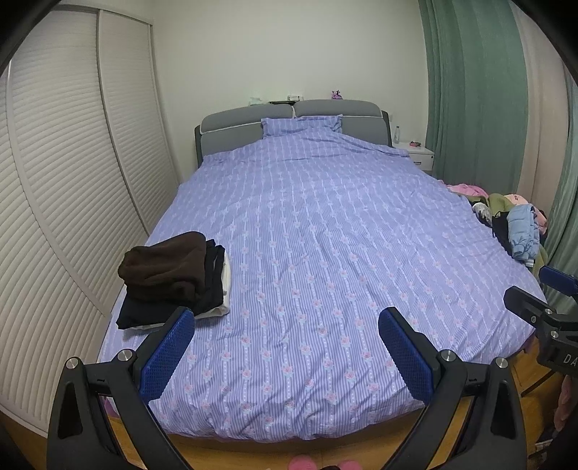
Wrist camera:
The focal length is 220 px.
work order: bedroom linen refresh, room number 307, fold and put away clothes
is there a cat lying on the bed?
no, there's no cat

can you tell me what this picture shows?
a bedroom seen past black and blue gripper fingers, with a striped lavender bed, a stack of folded dark cloth on it, white louvered doors on the left and green curtains on the right.

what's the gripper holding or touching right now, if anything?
nothing, it's empty

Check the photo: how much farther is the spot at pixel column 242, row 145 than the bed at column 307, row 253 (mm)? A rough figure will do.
1080 mm

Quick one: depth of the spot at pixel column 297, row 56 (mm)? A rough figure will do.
1599 mm

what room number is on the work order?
room 307

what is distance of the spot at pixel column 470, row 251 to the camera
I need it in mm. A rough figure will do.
655 mm

